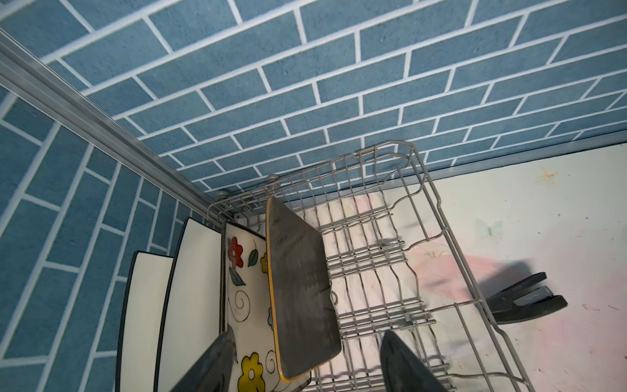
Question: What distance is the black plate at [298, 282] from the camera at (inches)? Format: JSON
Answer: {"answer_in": 12.0}

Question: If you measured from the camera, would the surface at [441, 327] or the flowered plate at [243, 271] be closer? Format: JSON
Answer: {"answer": "flowered plate at [243, 271]"}

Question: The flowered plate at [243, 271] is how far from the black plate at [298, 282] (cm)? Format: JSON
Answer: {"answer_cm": 7.8}

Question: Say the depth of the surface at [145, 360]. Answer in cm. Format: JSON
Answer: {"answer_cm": 26.5}

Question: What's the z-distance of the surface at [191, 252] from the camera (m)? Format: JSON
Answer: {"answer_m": 0.310}

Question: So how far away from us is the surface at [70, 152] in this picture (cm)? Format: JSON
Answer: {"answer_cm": 30.0}

